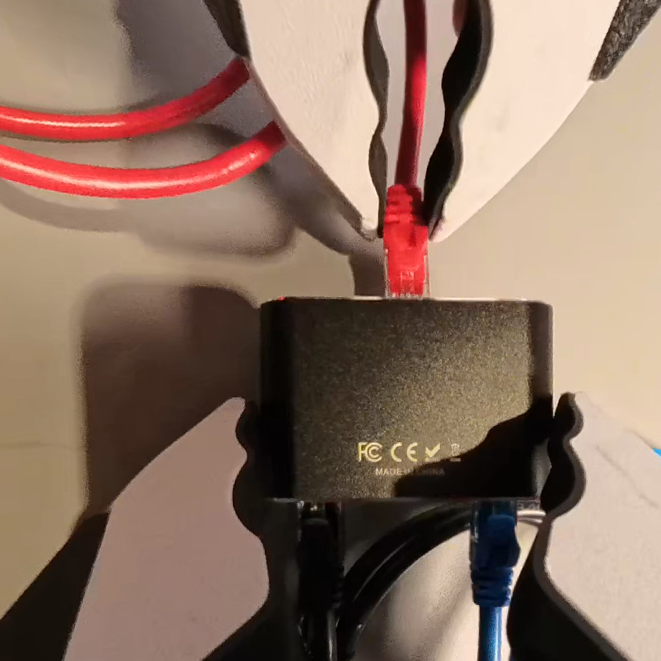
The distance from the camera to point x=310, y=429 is one hundred twenty-four millimetres.
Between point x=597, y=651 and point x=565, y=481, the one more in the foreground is point x=597, y=651.
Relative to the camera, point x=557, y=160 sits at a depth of one hundred ninety-seven millimetres.
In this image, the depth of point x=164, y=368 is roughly one hundred fifty-six millimetres.
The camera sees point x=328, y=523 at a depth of one hundred twenty-three millimetres.
